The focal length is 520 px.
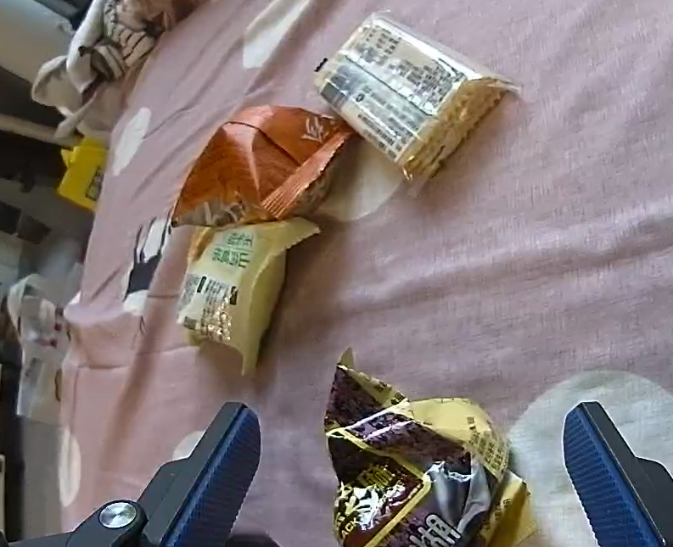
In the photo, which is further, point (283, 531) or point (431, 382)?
point (283, 531)

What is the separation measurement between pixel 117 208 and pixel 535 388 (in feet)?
1.296

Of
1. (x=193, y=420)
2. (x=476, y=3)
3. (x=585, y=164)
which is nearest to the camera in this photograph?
(x=585, y=164)

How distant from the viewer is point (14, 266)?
2.045 meters

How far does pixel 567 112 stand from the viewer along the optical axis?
0.177 m

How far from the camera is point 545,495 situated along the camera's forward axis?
0.140 meters

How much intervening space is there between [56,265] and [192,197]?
1.899 metres

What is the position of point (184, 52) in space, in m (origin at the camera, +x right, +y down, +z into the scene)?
(-0.155, -0.214, 0.467)

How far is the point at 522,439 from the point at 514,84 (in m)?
0.141

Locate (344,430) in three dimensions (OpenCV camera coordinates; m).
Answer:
(0.001, 0.042, 0.137)

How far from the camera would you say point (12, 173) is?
115.4 centimetres

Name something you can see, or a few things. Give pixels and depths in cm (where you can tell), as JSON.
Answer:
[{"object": "orange packet", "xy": [255, 161], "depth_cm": 22.2}, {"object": "clear cracker pack", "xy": [410, 96]}, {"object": "pale yellow packet", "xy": [232, 289], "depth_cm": 24.2}, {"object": "crinkly brown-and-yellow snack bag", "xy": [422, 475], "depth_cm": 12.7}, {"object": "pink spotted bedsheet", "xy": [588, 200], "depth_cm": 16.1}]

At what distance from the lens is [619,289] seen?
144mm

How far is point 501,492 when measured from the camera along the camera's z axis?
5.18 inches

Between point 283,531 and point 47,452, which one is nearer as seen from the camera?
point 283,531

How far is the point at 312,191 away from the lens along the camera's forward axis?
23.9cm

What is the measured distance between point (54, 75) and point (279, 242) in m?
0.554

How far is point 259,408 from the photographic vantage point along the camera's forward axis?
24.3 cm
